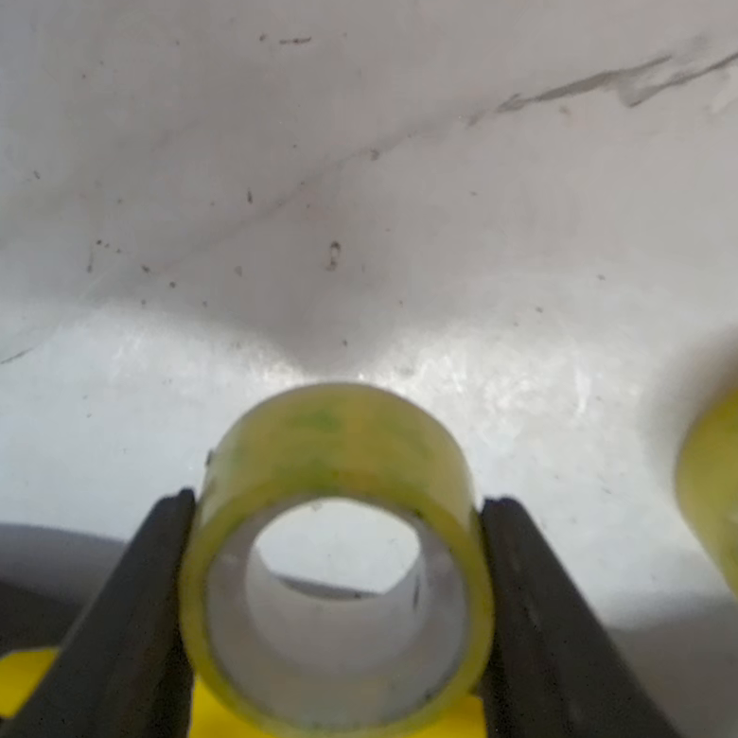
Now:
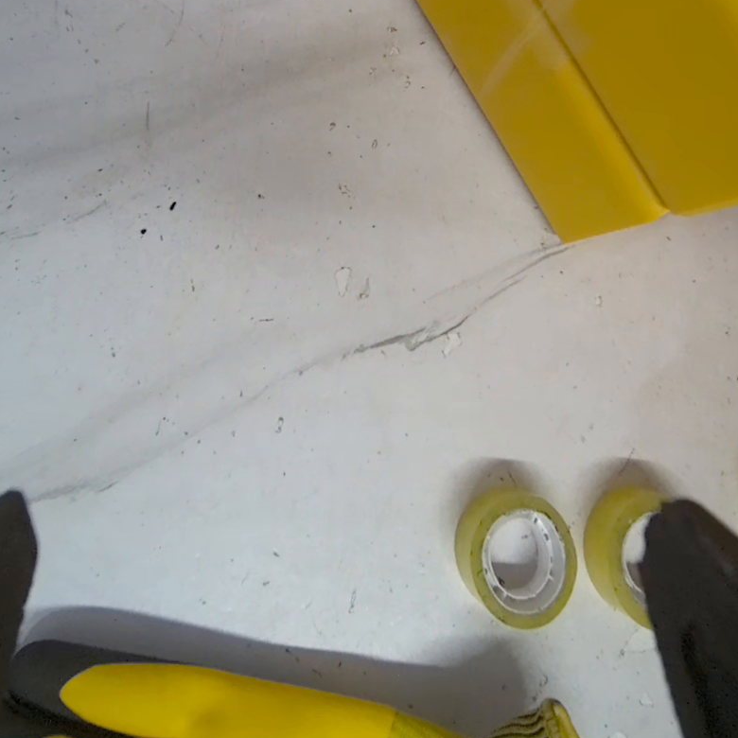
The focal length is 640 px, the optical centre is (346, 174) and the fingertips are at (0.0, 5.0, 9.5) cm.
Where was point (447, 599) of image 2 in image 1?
[649, 544]
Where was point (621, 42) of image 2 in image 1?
out of view
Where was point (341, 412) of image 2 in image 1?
[462, 234]
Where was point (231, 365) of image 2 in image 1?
[224, 141]
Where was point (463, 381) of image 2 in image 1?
out of view
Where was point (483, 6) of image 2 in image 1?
out of view
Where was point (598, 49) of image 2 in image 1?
out of view
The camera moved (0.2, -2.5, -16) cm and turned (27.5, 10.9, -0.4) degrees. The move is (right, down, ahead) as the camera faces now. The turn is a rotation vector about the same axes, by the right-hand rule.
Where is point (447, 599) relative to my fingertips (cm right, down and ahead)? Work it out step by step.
In image 1: (649, 544)
Lens distortion: small
Corrected for the turn = (649, 544) rotated by (-27.5, -10.9, 0.4) degrees = (628, 1098)
Parallax in y = 1098 - 599 = 499 px
Pixels from centre = 1098 - 174 = 924 px
Depth = (focal length * move down - pixels from centre * move ahead) / parallax = (640 * (-2.5) - 924 * (-16)) / 499 = (-1600 - (-14784)) / 499 = 13184 / 499 = 26.4 cm
Right of the camera ~ 4.2 cm
Down from the camera ~ 16.4 cm
From the fingertips = (right, down, depth) - fingertips = (4.2, 16.4, 26.4) - (0.0, 5.0, 9.5) = (4.2, 11.4, 16.9) cm
Between the fingers? no
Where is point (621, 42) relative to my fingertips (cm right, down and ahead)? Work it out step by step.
In image 1: out of view, so can't triangulate
Depth ~ 21.0 cm
Right of the camera ~ 9.0 cm
Down from the camera ~ -4.1 cm
From the fingertips = (right, down, depth) - fingertips = (9.0, -4.1, 21.0) - (0.0, 5.0, 9.5) = (9.0, -9.1, 11.5) cm
Between the fingers? no
